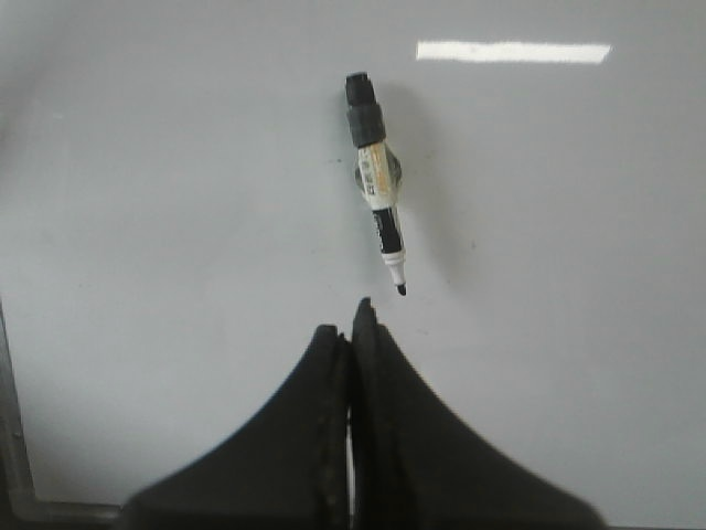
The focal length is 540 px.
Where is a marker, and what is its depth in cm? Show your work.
Pixel: (378, 173)
Endpoints: (365, 73), (392, 277)
Apparent size = √((392 - 365)² + (277 - 73)²) = 206 px
Actual size ≈ 12.0 cm
Distance = focal length × actual size / apparent size = 540 × 12.0 / 206 = 31.5 cm
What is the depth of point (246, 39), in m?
0.32
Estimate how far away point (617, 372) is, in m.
0.37
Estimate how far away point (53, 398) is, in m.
0.39
